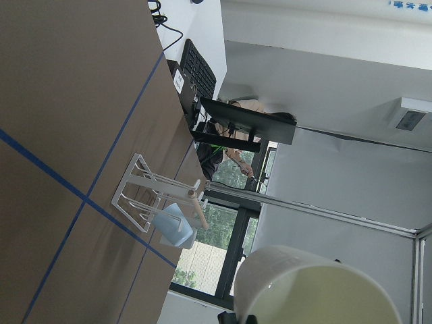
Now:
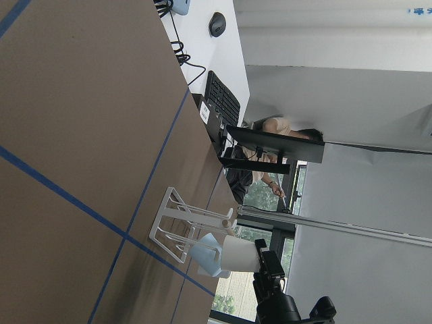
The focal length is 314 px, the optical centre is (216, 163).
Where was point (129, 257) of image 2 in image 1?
[88, 221]
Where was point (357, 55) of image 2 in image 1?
[336, 42]
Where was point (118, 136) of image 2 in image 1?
[82, 91]
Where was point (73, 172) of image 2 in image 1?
[29, 124]
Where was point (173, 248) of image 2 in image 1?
[137, 217]
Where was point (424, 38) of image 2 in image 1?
[400, 31]
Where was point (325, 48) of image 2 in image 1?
[306, 31]
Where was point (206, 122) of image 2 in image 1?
[179, 92]
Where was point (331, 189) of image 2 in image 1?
[298, 173]
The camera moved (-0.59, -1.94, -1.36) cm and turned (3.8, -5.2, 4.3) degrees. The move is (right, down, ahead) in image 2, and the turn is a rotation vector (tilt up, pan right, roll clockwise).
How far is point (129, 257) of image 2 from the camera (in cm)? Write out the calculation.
Same point in image 1: (88, 221)
Lens distortion: small
Without the rotation = (88, 221) rotated by (-3.8, 5.2, -4.3) degrees = (124, 249)
Disparity in y = 249 - 257 = -8 px, too small to triangulate
Depth ~ 64.5 cm
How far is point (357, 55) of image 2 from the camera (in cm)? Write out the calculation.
Same point in image 1: (336, 42)
Lens distortion: small
Without the rotation = (336, 42) rotated by (-3.8, 5.2, -4.3) degrees = (358, 51)
Disparity in y = 51 - 55 = -4 px, too small to triangulate
Depth ~ 216.9 cm
